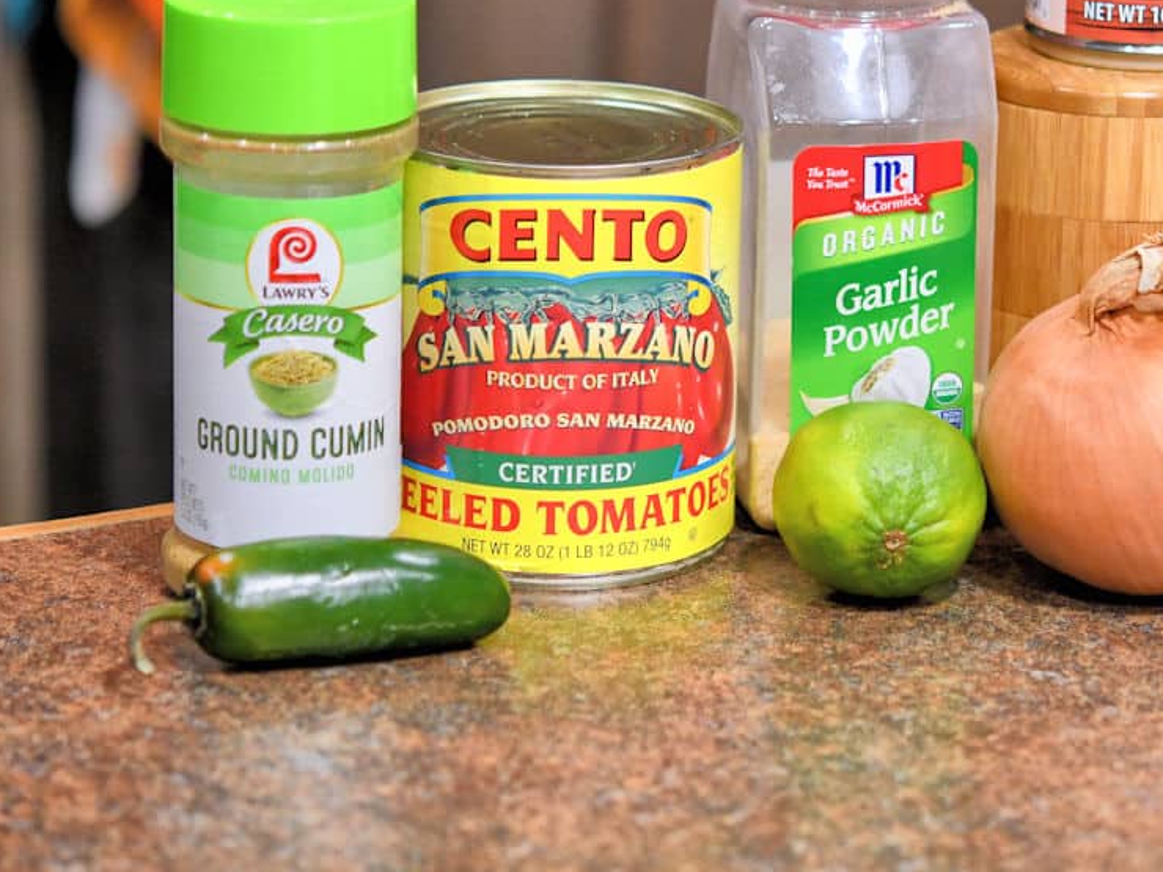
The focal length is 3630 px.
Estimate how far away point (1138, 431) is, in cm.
106.7
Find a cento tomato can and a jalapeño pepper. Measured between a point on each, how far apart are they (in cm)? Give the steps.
Cento tomato can: at (571, 330), depth ≈ 107.3 cm
Jalapeño pepper: at (333, 600), depth ≈ 103.1 cm
Gap in the image plane ≈ 10.0 cm
Depth gap = 107.3 − 103.1 = 4.2 cm
Straight-line distance = √(gap in the image plane² + depth gap²) = √(10.0² + 4.2²) = 10.8 cm
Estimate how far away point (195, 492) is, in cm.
106.5
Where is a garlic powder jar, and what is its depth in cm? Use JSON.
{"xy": [855, 159], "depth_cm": 111.4}
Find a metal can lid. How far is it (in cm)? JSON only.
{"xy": [572, 128], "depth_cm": 112.7}
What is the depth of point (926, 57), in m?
1.13
